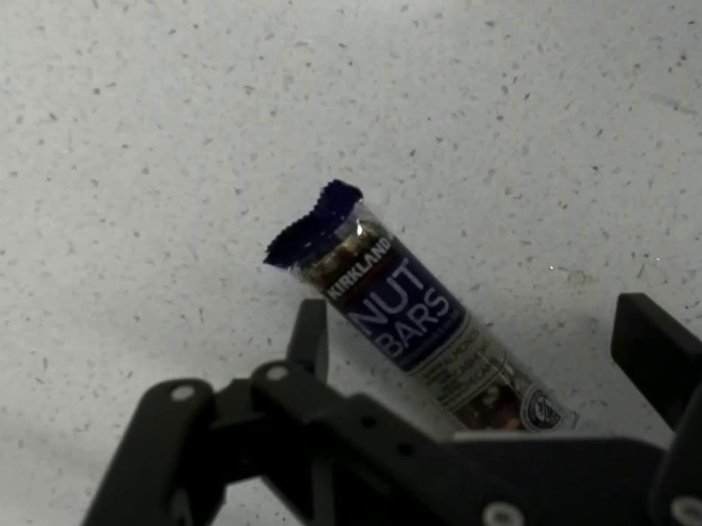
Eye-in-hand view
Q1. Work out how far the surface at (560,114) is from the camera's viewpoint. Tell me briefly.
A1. Seen from the camera, the surface at (560,114) lies at a depth of 7.6 inches.

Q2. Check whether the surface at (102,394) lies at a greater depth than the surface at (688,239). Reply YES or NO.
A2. YES.

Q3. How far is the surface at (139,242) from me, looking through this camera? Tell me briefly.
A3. From the lens, the surface at (139,242) is about 8.4 inches away.

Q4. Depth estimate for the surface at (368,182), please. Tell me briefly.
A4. The distance from the camera to the surface at (368,182) is 8.0 inches.

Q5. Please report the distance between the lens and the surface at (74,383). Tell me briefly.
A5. In camera coordinates, the surface at (74,383) has a depth of 9.0 inches.

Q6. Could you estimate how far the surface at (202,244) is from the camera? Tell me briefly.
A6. Along the camera's viewing axis, the surface at (202,244) is 8.4 inches out.

